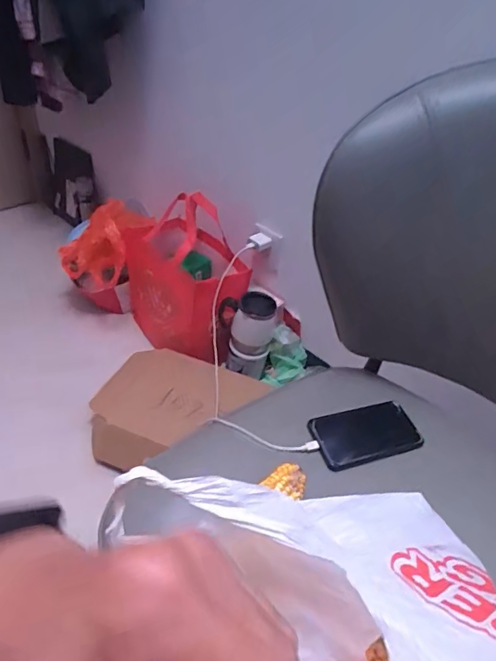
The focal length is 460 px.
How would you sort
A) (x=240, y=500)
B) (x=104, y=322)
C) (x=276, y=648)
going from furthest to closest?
(x=104, y=322), (x=240, y=500), (x=276, y=648)

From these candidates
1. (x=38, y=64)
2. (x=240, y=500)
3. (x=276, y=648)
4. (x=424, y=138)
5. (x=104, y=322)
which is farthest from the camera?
(x=104, y=322)

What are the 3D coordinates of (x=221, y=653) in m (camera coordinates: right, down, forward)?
(-0.007, 0.088, 0.126)

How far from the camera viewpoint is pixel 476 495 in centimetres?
59.3

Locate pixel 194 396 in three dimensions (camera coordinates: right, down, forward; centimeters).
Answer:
(-12.0, 14.7, 103.5)

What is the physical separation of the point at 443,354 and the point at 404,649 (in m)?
0.421

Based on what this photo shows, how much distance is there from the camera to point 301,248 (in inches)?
41.77

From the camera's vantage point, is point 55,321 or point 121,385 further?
point 55,321

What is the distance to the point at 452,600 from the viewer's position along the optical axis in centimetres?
28.0

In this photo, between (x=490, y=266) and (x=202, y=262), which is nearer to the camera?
(x=490, y=266)

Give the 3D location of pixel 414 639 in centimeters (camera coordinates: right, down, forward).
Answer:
(8.8, 16.4, 24.5)

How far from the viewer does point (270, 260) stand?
1.094m

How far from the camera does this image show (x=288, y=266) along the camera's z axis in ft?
3.582

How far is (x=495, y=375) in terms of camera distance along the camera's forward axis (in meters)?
0.564

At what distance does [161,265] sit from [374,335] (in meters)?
0.626

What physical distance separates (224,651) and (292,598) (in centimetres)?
25.5

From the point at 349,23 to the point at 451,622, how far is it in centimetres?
70.7

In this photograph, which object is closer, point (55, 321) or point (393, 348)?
point (393, 348)

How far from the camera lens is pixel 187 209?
1110mm

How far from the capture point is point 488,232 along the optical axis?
490 mm

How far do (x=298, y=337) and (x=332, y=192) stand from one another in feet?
2.192

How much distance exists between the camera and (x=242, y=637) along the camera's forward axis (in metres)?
0.135

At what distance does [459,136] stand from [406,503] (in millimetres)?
373
